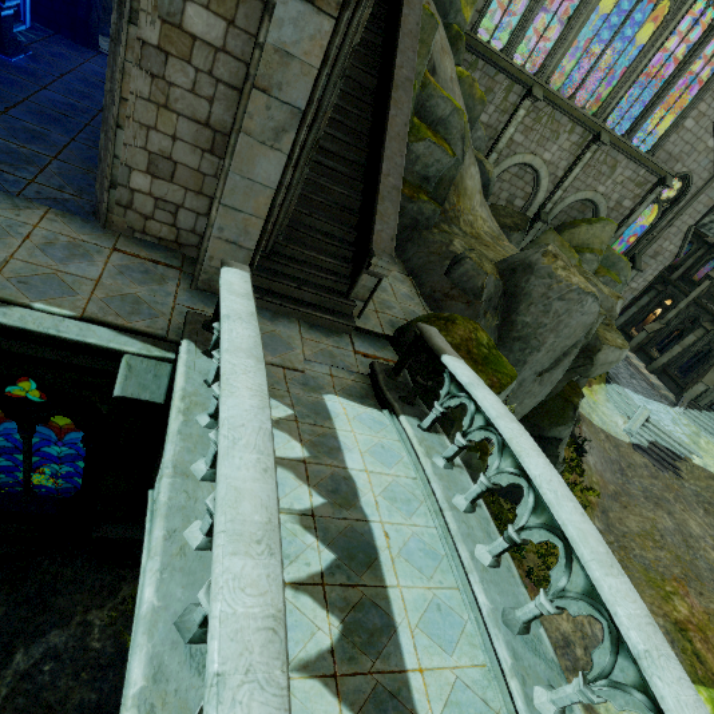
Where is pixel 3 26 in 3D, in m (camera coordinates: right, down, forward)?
(-8.54, -7.93, 10.46)

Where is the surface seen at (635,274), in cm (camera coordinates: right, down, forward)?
(1849, -535, 2981)

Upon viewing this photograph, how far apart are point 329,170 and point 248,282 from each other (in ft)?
15.1

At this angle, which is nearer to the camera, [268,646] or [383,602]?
[268,646]

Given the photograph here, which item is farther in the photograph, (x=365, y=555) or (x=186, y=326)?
(x=186, y=326)

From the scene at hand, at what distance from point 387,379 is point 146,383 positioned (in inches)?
147

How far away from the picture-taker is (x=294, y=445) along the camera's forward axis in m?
5.15

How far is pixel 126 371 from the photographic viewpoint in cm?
552

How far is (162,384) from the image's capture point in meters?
5.69

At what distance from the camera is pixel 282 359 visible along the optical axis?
681 centimetres

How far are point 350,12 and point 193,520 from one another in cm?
650

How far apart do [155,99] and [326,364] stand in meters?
4.63

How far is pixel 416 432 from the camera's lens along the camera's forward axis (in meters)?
6.10

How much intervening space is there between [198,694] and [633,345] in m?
40.3

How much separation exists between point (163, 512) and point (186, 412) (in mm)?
1236

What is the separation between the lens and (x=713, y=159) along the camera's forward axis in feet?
86.5

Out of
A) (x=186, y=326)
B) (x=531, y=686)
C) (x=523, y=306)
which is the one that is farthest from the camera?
(x=523, y=306)

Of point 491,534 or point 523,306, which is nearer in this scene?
point 491,534

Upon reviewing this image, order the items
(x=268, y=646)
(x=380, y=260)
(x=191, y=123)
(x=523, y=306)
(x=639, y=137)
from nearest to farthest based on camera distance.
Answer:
1. (x=268, y=646)
2. (x=191, y=123)
3. (x=380, y=260)
4. (x=523, y=306)
5. (x=639, y=137)

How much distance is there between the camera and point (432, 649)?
3.87 metres

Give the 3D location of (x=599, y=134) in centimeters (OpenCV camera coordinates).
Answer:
(1239, -1132, 2337)

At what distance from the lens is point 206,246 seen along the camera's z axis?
6708 millimetres

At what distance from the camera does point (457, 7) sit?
16319 millimetres
